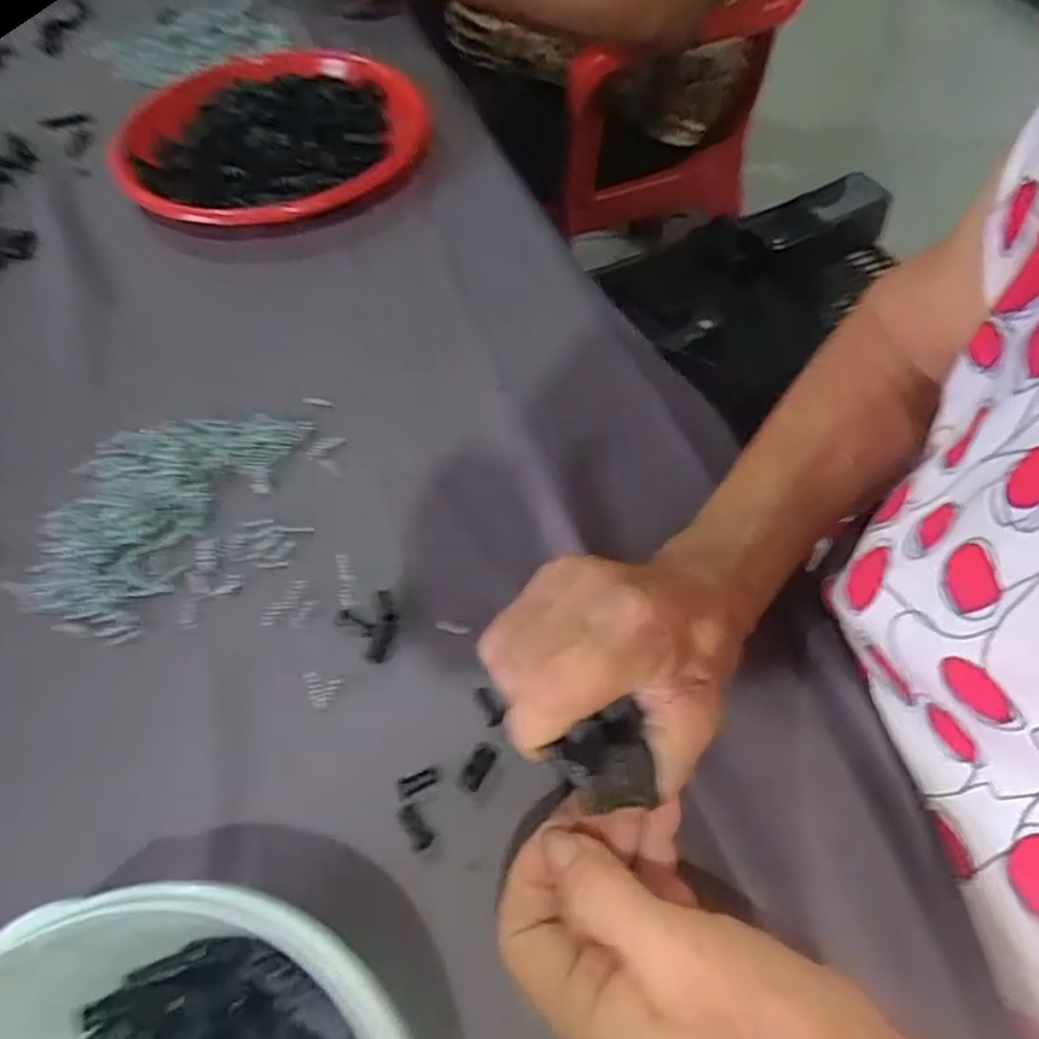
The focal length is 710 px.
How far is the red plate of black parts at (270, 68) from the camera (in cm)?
53.2
